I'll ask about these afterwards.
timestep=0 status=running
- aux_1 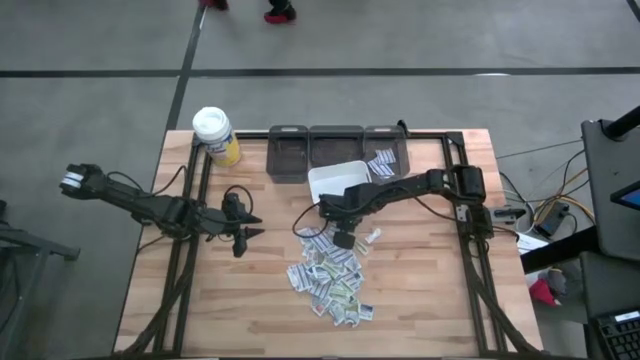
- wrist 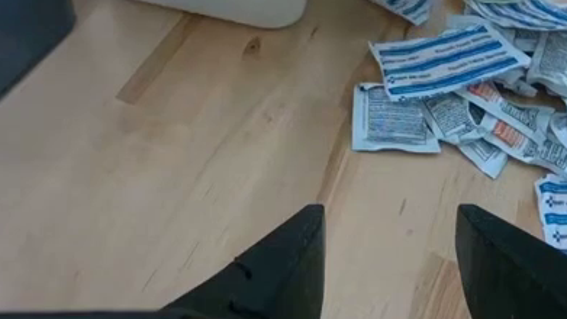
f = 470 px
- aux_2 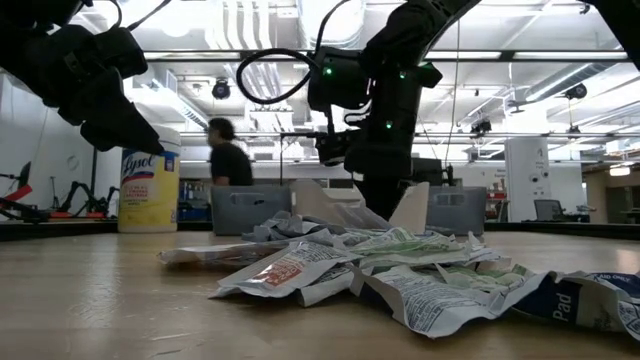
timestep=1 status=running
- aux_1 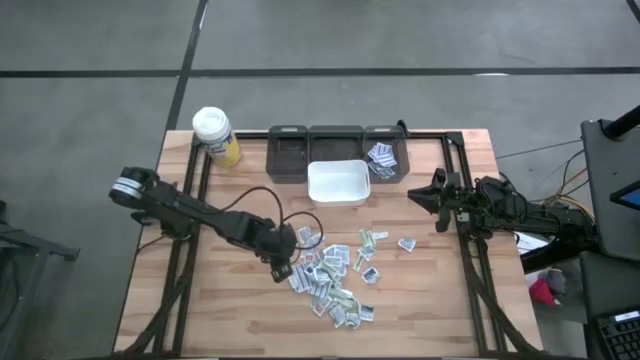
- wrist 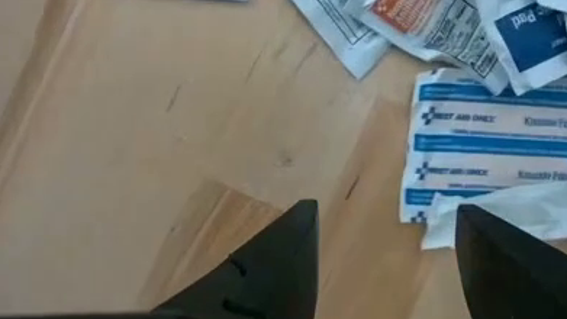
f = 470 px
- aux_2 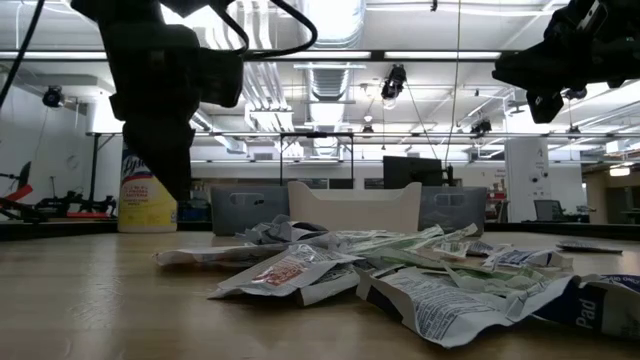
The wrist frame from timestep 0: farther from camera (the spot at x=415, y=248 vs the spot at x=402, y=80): The spot at x=402, y=80.
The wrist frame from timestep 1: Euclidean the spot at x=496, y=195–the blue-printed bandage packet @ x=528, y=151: 1.9 cm.
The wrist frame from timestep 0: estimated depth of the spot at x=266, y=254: 8.0 cm.
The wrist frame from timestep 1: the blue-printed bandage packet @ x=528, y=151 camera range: 15.1 cm.
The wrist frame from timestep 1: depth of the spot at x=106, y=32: 14.5 cm.
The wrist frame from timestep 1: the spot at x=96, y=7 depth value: 14.4 cm.
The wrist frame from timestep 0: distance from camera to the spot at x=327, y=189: 22.7 cm.
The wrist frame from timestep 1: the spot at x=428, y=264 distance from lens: 15.9 cm.
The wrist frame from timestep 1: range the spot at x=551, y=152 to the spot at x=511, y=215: 2.6 cm.
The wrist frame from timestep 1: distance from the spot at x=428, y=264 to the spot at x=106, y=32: 12.7 cm.
